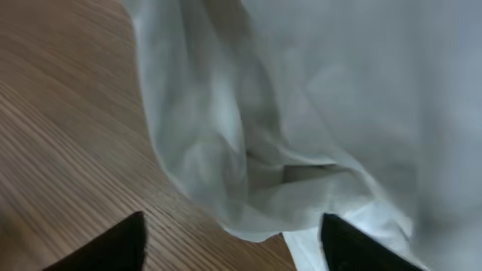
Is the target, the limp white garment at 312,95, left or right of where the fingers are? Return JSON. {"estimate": "right"}
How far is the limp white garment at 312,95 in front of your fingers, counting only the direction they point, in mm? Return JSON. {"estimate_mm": 81}
